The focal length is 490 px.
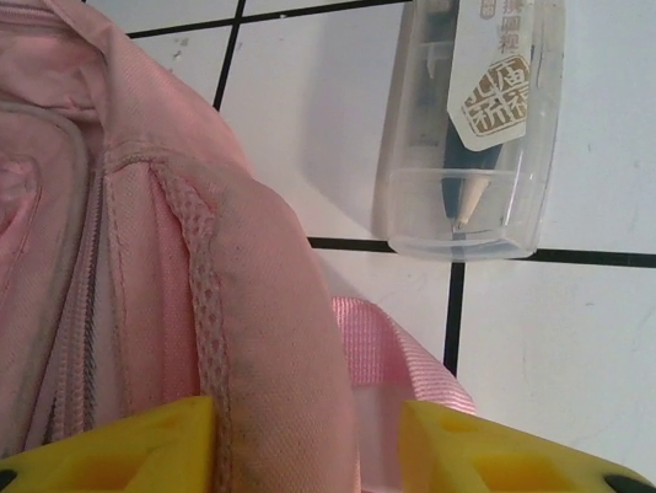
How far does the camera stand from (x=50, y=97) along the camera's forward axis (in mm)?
178

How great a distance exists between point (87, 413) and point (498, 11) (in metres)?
0.162

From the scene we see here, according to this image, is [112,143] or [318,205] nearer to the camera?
[112,143]

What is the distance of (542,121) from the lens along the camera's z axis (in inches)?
5.69

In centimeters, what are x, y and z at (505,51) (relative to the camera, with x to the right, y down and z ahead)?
(5.4, -6.0, 15.1)

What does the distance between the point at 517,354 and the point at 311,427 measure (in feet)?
0.253

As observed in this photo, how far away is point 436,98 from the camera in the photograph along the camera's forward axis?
163 millimetres

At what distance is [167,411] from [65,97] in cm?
14.5

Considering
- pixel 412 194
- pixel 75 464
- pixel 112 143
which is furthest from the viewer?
pixel 412 194

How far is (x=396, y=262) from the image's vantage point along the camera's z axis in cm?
15.7

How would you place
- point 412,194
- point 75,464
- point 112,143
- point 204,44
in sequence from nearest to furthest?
point 75,464 < point 112,143 < point 412,194 < point 204,44

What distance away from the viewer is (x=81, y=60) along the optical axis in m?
0.174

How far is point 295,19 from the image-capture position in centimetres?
20.1

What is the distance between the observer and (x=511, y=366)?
13.7 cm

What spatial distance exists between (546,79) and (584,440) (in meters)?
0.100

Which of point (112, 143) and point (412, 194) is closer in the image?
point (112, 143)

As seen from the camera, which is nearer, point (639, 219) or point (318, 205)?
point (639, 219)

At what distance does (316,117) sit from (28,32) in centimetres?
11.5

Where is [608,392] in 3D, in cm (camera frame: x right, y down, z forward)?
(7.2, 3.8, 12.9)

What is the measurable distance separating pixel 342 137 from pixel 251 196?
0.078m

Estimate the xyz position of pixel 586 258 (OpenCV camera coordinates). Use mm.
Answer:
(73, 3, 140)

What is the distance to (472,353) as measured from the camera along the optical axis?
14.1cm

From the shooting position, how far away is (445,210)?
150 millimetres
